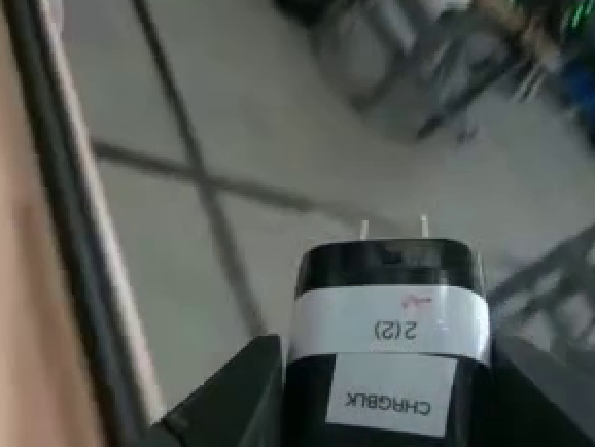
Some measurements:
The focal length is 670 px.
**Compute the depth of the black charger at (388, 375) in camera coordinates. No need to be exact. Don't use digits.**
Nine centimetres

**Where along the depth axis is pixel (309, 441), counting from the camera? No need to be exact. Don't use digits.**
Nine centimetres

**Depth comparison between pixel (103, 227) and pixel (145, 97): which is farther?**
Pixel (145, 97)

